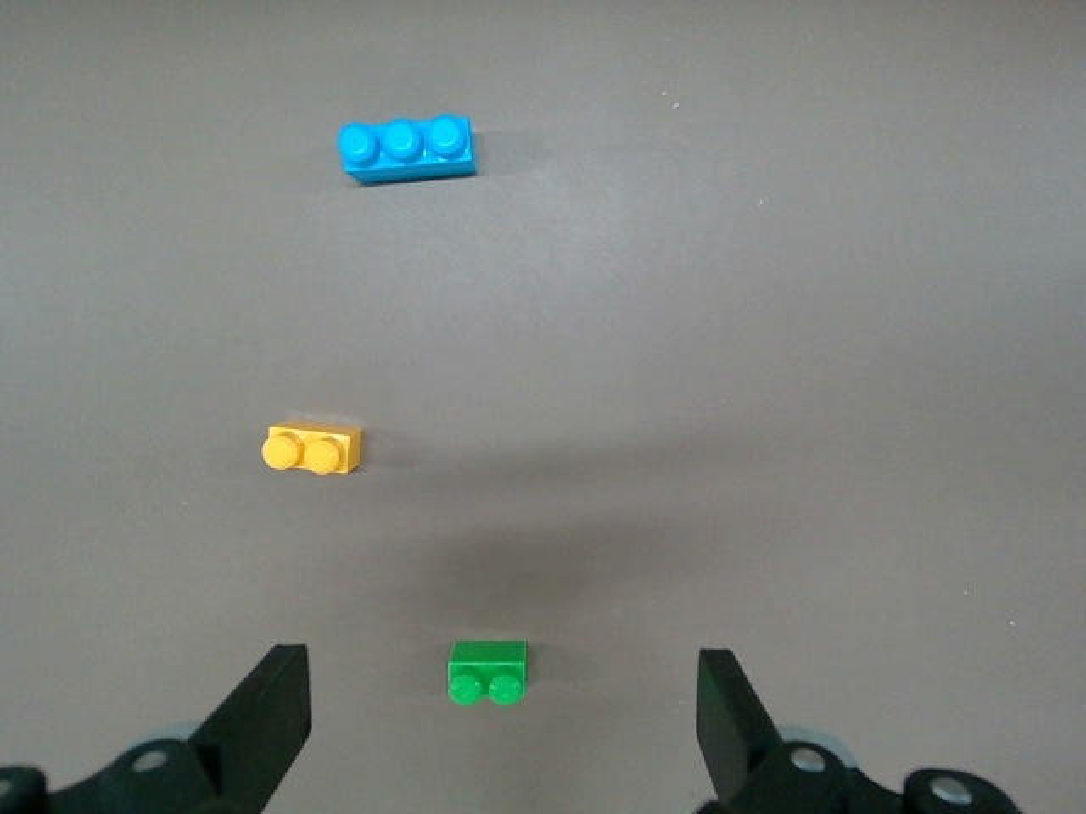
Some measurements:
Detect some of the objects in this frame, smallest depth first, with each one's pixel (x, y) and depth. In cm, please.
1. blue toy brick: [399, 150]; 46.5 cm
2. yellow toy brick: [318, 448]; 49.3 cm
3. green toy brick: [496, 670]; 53.1 cm

